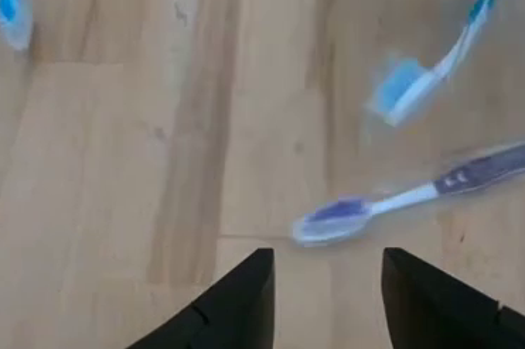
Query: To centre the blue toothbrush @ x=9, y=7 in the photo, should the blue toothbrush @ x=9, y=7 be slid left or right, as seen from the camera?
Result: Right
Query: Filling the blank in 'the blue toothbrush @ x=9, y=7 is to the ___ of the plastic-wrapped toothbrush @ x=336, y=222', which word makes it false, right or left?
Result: Right
